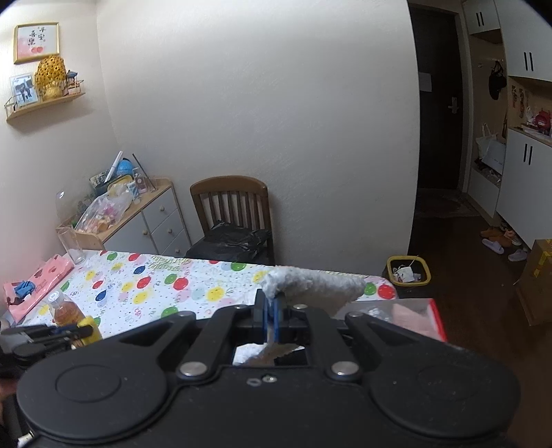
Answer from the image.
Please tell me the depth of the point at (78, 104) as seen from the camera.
The point at (78, 104) sits about 94.1 centimetres away.
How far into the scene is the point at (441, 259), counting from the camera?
Roughly 157.5 centimetres.
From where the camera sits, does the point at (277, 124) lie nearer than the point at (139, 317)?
No
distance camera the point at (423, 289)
Estimated at 112.4 centimetres.
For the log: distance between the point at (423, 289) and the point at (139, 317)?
Around 124.4 centimetres.
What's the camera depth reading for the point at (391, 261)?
Roughly 126.8 centimetres from the viewpoint.
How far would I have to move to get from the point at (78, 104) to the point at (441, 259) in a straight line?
250.9 centimetres
